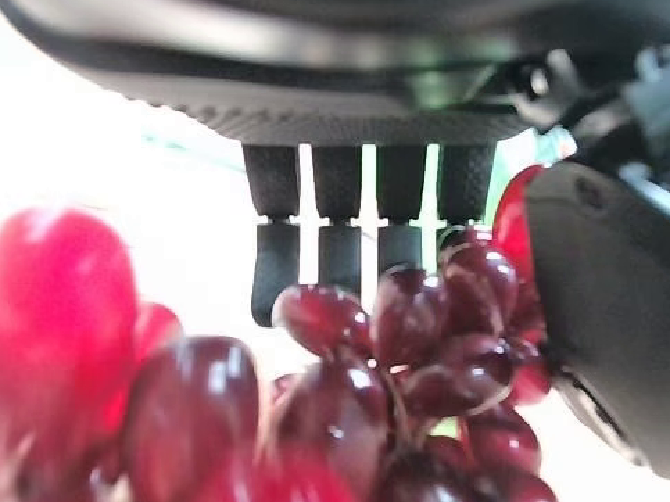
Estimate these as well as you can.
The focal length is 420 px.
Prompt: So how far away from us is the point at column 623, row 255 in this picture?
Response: The camera is 2.7 inches from the point at column 623, row 255.

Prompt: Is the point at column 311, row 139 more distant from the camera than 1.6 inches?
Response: yes

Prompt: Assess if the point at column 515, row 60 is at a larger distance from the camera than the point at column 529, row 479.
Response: no

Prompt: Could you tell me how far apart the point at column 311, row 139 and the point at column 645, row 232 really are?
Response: Just about 2.4 inches.

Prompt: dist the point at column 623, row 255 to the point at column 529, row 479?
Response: approx 1.9 inches

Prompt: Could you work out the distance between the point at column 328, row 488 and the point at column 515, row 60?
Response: Roughly 2.6 inches.

